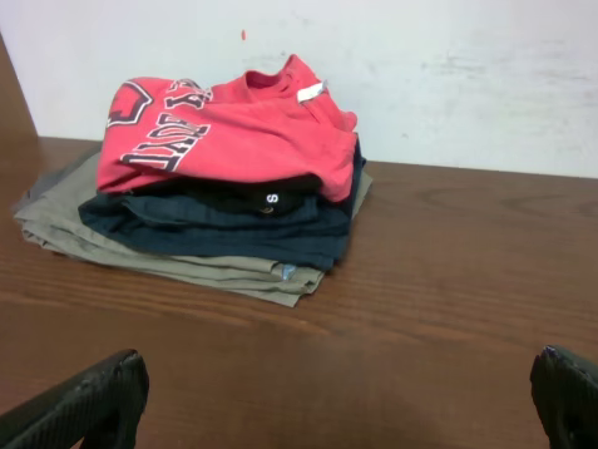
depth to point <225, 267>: 361 mm
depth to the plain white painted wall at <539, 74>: 496 mm
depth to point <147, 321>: 336 mm
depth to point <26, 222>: 404 mm
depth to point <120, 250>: 382 mm
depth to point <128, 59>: 604 mm
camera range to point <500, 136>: 548 mm
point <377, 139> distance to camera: 592 mm
